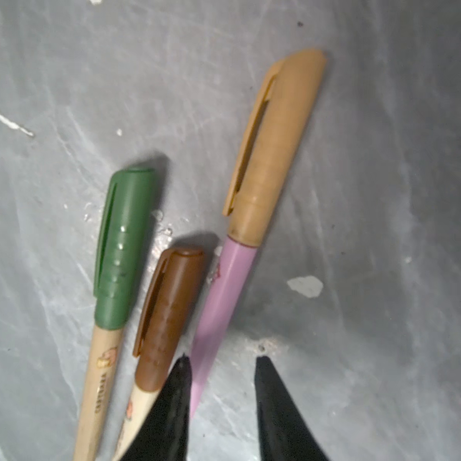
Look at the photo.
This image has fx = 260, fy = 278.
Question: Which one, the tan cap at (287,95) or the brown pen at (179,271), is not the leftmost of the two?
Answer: The tan cap

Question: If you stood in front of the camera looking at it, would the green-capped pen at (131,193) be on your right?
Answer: Yes

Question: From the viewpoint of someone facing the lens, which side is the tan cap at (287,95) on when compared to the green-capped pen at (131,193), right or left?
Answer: Left

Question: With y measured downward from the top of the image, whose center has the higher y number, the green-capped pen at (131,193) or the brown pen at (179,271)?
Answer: The brown pen

